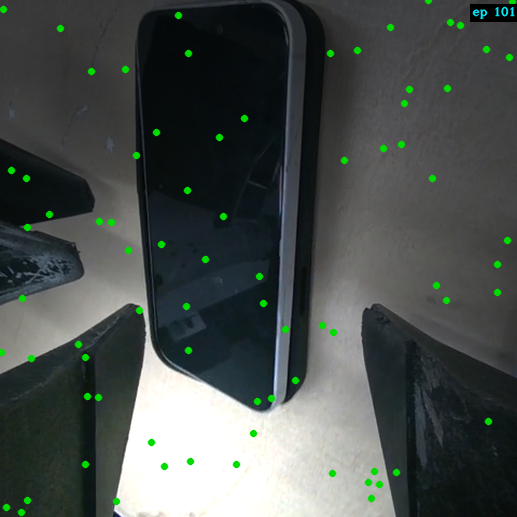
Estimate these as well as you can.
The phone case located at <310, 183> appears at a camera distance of 6 inches.
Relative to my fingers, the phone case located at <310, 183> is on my right.
